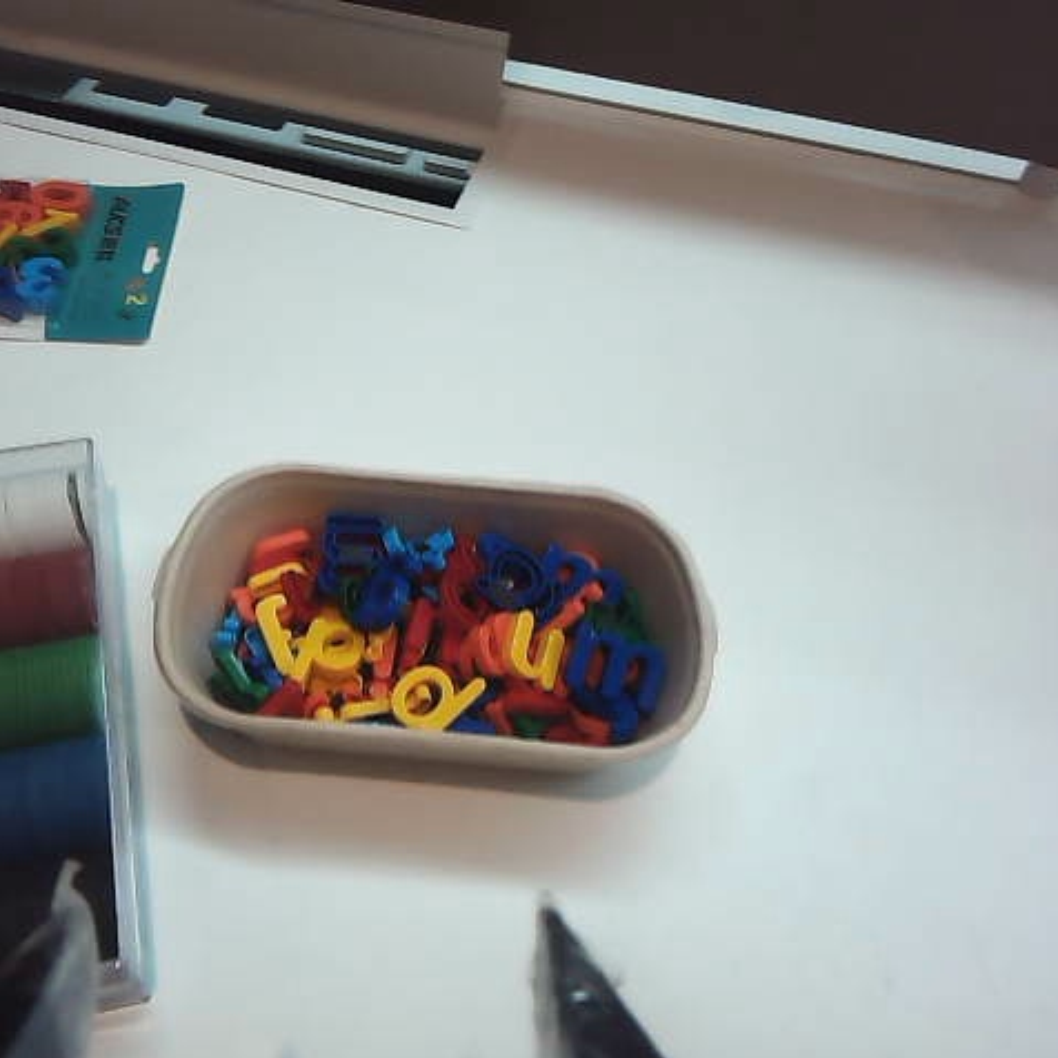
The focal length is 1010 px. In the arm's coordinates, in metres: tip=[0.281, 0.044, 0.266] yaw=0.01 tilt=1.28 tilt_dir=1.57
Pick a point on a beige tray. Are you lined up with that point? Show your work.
Beige tray: pixel (434, 490)
Spot straight below the gripper: below the picture
Gap right in the picture ≈ 0.022 m
Gap up in the picture ≈ 0.231 m
Picture right, in the arm's axes = (cos(yaw), sin(yaw)) = (cos(0.01), sin(0.01)) = (1.000, 0.010)
Picture up, in the arm's axes = (-sin(yaw), cos(yaw)) = (-0.010, 1.000)
Move = gap right × picture right + gap up × picture up = 0.022 × (1.000, 0.010) + 0.231 × (-0.010, 1.000) = (0.020, 0.231) m
Target = tip + move = (0.281, 0.044) + (0.020, 0.231) = (0.301, 0.275) m
Distance to move = √(0.020² + 0.231²) = 0.232 m
Lined up (within 0.02 m)? 0.232 ≥ 0.02, so no
